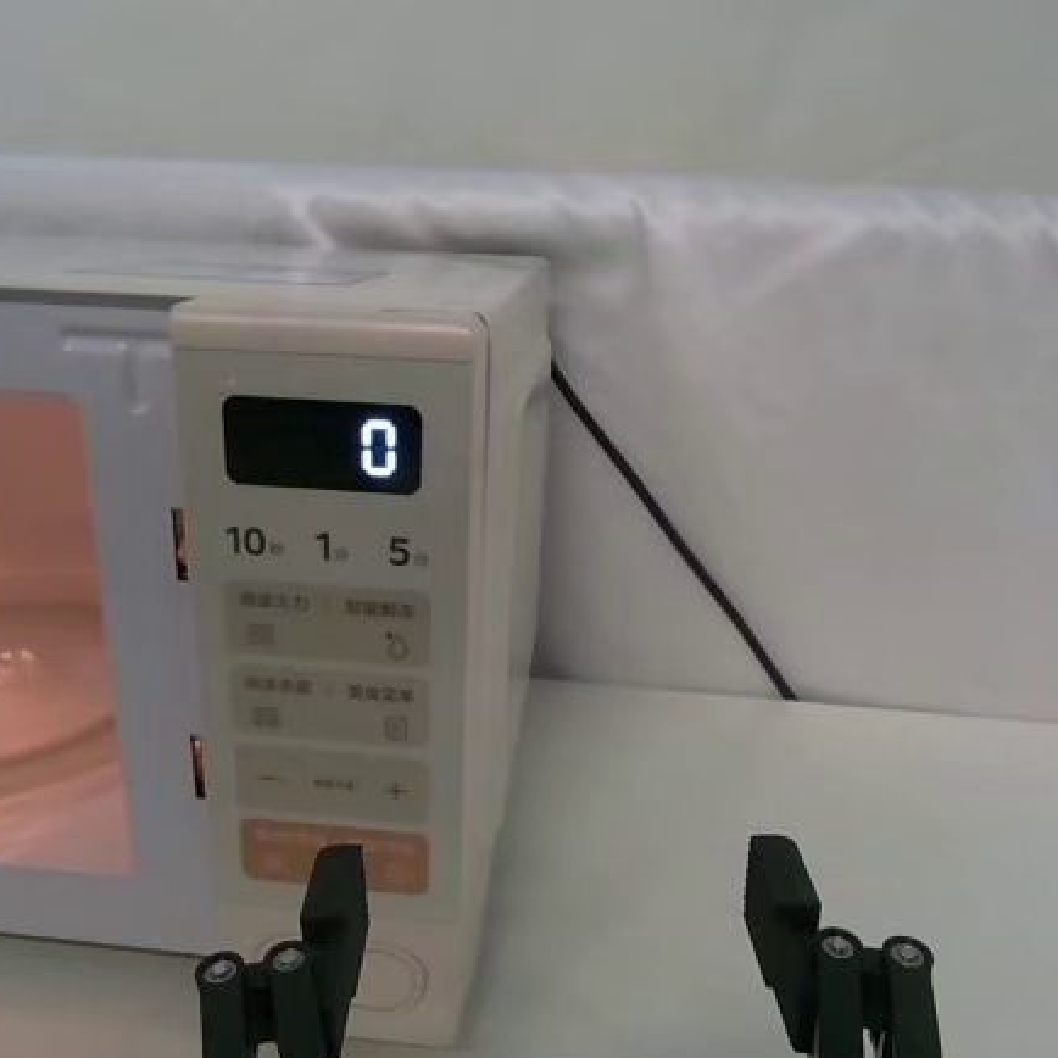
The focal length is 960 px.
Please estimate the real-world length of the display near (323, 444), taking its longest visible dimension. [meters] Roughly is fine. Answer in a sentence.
The overall length of the display near (323, 444) works out to 0.05 m.

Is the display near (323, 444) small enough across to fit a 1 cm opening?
nope

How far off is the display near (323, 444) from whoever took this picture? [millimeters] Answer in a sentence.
Seen from the camera, the display near (323, 444) lies at a depth of 255 mm.

